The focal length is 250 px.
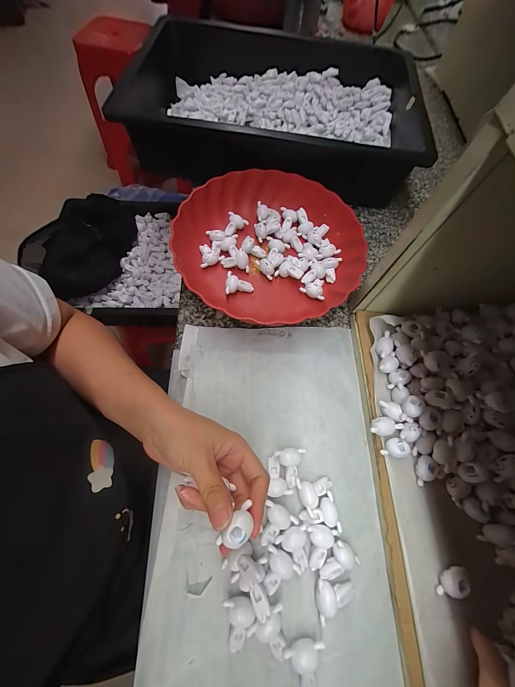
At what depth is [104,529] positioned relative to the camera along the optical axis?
0.208 meters

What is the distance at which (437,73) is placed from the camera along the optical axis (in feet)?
1.952

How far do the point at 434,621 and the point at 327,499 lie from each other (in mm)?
121

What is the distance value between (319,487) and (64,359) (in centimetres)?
28.8

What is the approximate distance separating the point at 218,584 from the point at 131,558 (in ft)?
0.374

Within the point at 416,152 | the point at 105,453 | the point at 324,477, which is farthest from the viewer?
the point at 416,152

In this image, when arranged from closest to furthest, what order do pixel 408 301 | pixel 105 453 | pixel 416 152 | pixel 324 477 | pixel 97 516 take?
pixel 97 516
pixel 105 453
pixel 324 477
pixel 408 301
pixel 416 152

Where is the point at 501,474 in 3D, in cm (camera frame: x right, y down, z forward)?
(22.8, 12.2, 23.2)

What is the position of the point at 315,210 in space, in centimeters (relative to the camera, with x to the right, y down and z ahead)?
(8.6, -19.5, 36.8)

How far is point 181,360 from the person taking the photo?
28.1 centimetres

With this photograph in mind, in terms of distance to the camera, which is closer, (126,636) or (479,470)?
(479,470)

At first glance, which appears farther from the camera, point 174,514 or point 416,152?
point 416,152

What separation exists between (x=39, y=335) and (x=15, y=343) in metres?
0.020

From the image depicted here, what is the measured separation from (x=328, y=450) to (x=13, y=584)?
25.8 cm

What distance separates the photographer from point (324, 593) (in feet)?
0.687

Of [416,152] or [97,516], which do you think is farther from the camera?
[416,152]

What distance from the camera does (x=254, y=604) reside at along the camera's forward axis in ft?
0.661

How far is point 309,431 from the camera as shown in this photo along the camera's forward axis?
27.6cm

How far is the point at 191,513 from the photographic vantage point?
239mm

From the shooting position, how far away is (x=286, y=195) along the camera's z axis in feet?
1.202

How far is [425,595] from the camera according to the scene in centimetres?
21.6

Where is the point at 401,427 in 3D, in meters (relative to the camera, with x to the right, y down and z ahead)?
(0.146, 0.086, 0.253)

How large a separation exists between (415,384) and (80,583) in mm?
352
